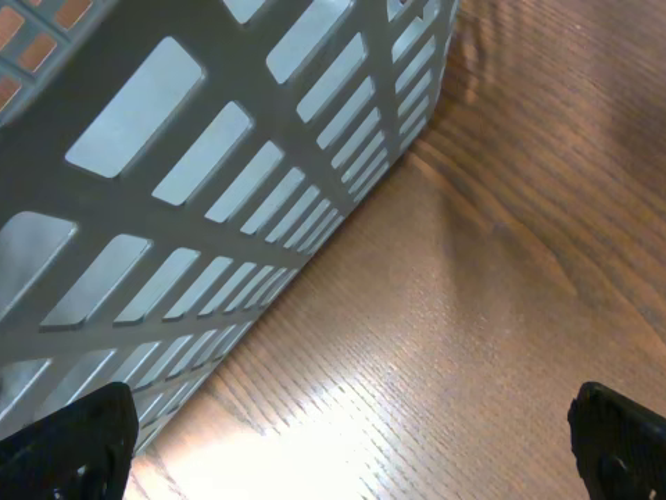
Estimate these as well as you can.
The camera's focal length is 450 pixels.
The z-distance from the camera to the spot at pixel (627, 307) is 24.0 cm.
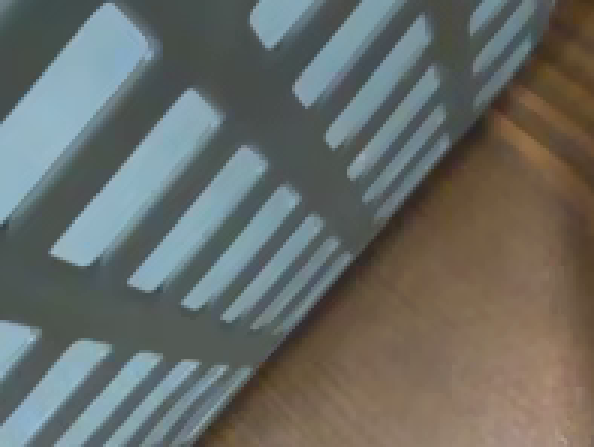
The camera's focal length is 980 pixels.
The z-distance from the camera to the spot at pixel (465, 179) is 28.4 cm.
